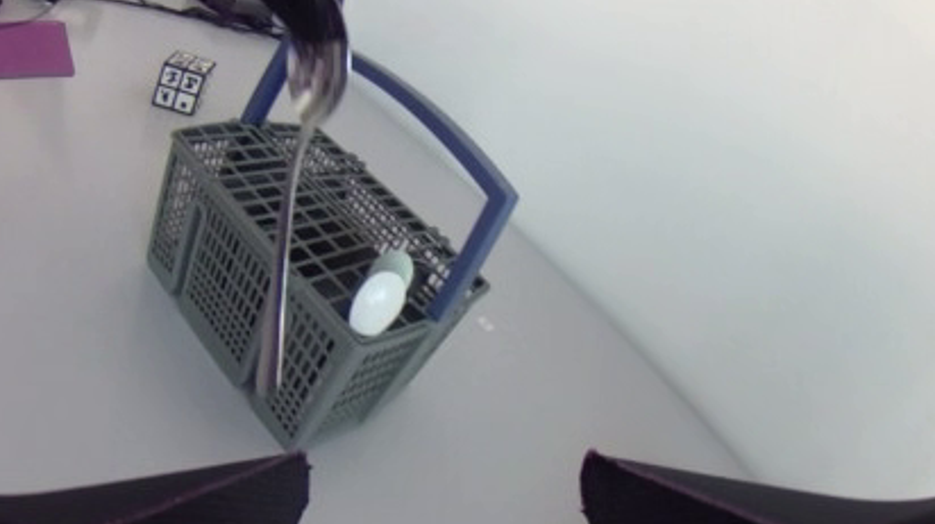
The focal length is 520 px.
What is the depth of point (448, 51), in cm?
81.5
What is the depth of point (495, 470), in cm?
42.3
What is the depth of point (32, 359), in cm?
25.7
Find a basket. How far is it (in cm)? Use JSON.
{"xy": [237, 237], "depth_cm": 28.9}
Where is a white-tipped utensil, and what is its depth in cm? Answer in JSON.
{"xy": [382, 298], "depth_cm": 25.9}
